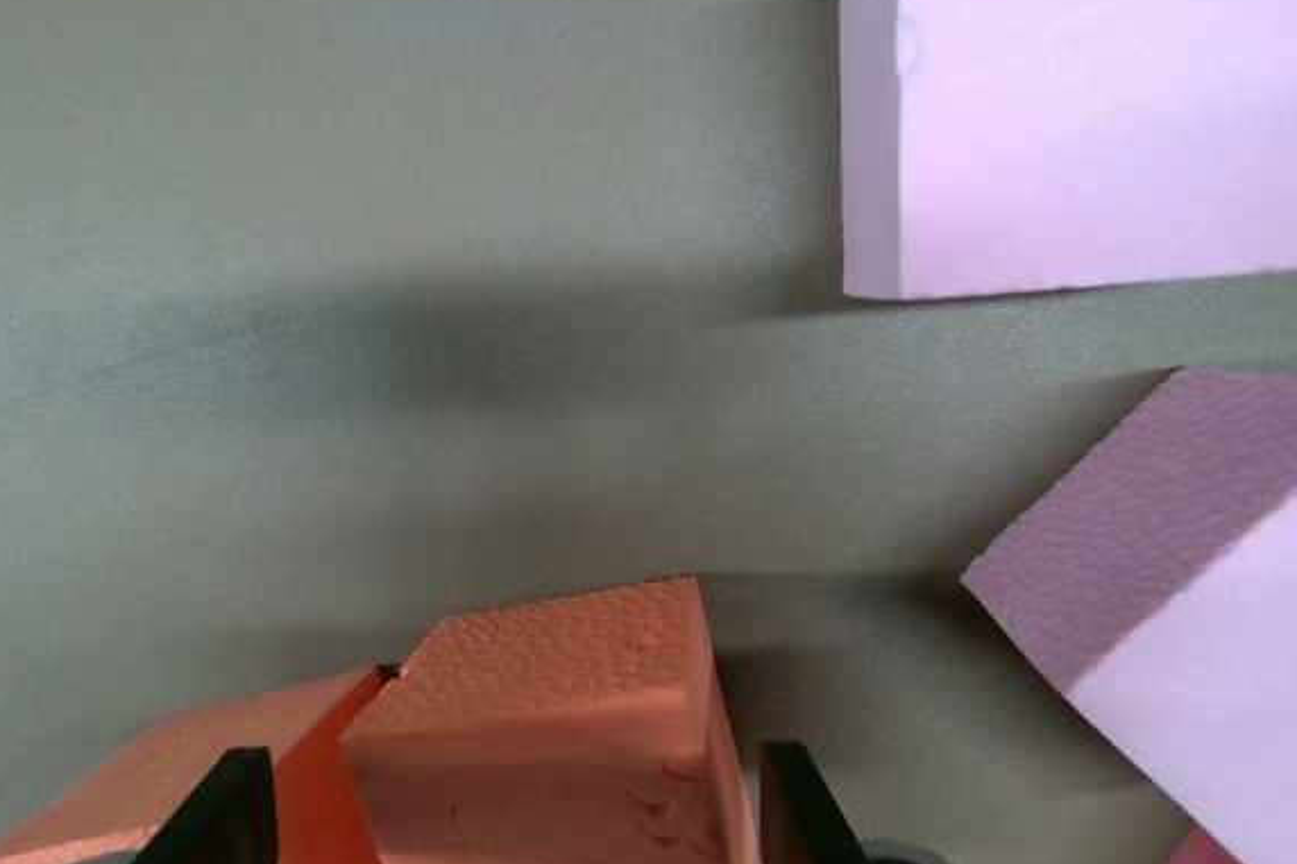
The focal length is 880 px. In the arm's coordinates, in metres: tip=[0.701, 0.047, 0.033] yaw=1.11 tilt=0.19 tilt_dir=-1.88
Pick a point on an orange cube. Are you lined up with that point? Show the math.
Orange cube: at (538, 803)
Where the gripper would land: (519, 760)
Gap right in the image ≈ 0.009 m
Gap up in the image ≈ 0.003 m
Image right, in the arm's axes = (cos(yaw), sin(yaw)) = (cos(1.11), sin(1.11)) = (0.445, 0.896)
Image up, in the arm's axes = (-sin(yaw), cos(yaw)) = (-0.896, 0.445)
Move = gap right × image right + gap up × image up = 0.009 × (0.445, 0.896) + 0.003 × (-0.896, 0.445) = (0.001, 0.009) m
Target = tip + move = (0.701, 0.047) + (0.001, 0.009) = (0.702, 0.056) m
Length of the move = √(0.001² + 0.009²) = 0.009 m
Lined up (within 0.02 m)? 0.009 < 0.02, so yes
